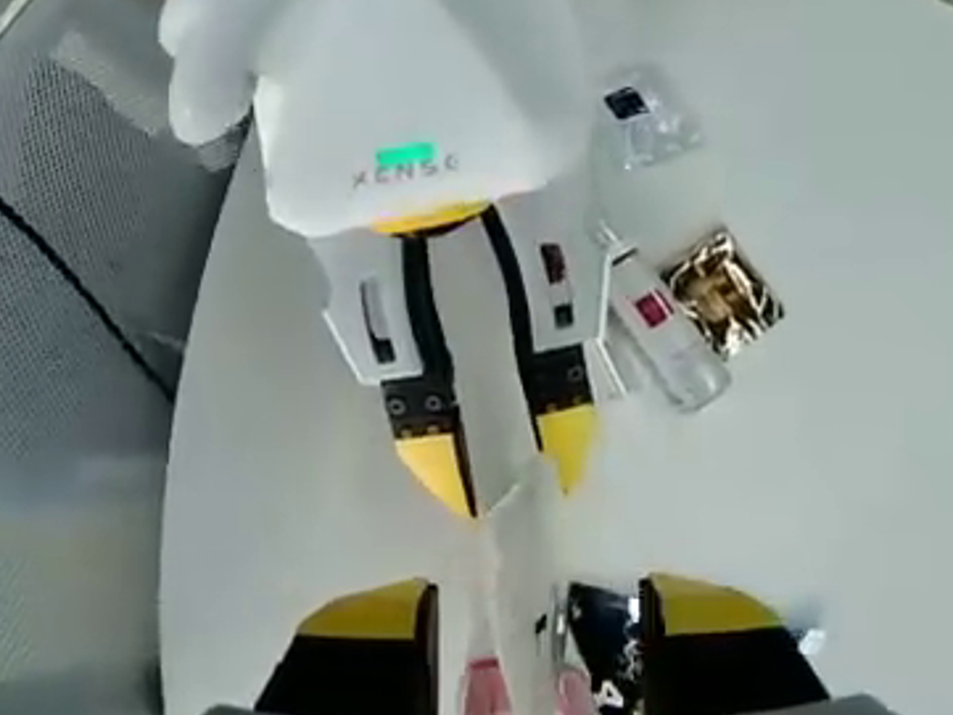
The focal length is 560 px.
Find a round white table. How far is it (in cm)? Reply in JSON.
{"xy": [946, 154], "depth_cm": 33.9}
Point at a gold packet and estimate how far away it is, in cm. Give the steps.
Pixel: (719, 291)
Edges: (689, 248), (757, 338)
Size in pixels = √((757 - 689)² + (338 - 248)²) = 113 px
True size ≈ 6.3 cm
Depth = focal length · true size / size in pixels = 560 · 6.3 / 113 = 31.2 cm
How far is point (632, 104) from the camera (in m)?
0.33
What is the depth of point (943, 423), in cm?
28.6
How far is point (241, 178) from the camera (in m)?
0.30
